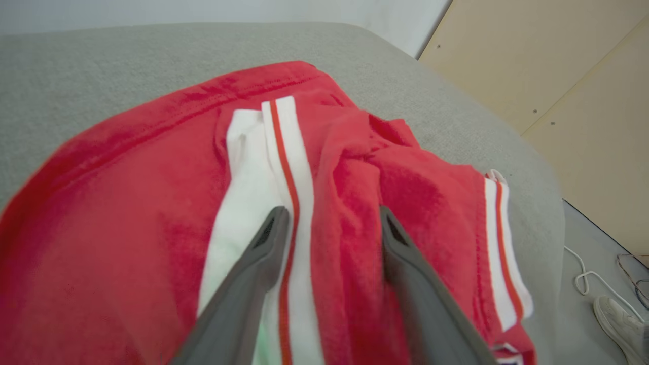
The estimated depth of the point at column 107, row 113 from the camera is 14.8 cm.
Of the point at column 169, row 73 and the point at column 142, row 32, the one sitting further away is the point at column 142, row 32.
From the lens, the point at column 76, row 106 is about 14.3 cm away.
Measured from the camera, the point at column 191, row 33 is 26.9 cm away.
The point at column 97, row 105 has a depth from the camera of 14.9 cm.
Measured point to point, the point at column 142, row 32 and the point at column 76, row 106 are 14.9 cm apart.
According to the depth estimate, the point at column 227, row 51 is 26.1 cm from the camera.
